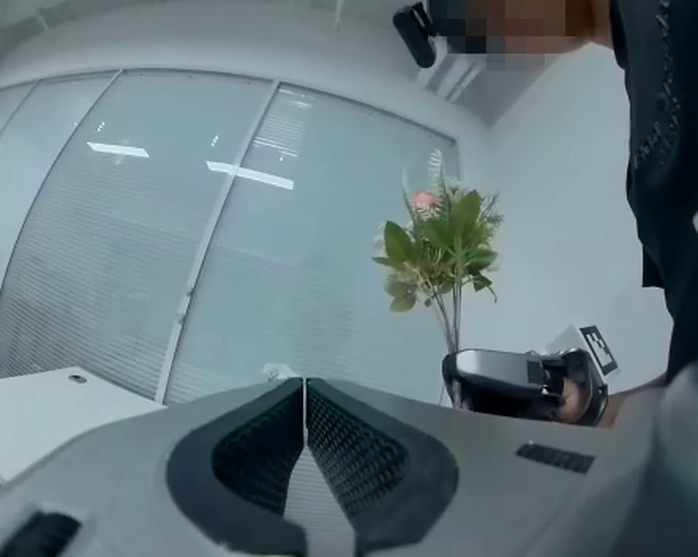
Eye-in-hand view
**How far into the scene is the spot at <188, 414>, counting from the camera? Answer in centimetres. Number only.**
6.4

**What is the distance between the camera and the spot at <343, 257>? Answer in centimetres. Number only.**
93.1

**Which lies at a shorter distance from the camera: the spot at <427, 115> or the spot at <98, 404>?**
spot at <98, 404>

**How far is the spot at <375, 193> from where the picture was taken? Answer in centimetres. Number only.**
103.2

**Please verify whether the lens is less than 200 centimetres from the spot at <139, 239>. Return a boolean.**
true

